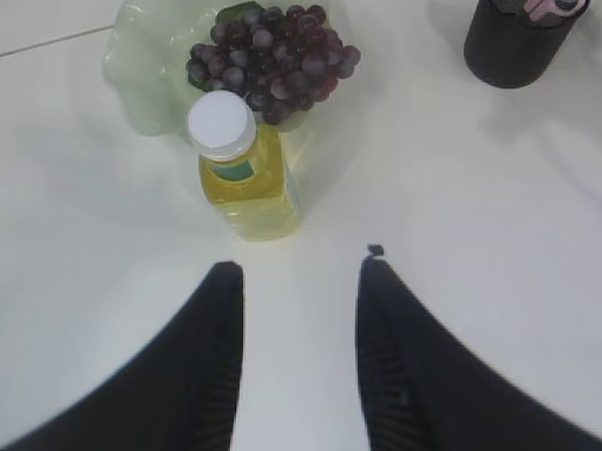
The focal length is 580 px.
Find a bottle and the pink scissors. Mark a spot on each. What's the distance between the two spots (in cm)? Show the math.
Bottle: pixel (244, 174), depth ≈ 38.9 cm
Pink scissors: pixel (541, 5), depth ≈ 49.4 cm
Gap across the image ≈ 27.9 cm
Depth gap = 49.4 - 38.9 = 10.5 cm
Straight-line distance = √(gap across the image² + depth gap²) = √(27.9² + 10.5²) = 29.8 cm
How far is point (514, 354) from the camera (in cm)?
46.7
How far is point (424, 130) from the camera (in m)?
0.546
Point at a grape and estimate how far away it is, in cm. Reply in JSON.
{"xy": [262, 38], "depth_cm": 51.0}
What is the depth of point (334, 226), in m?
0.523
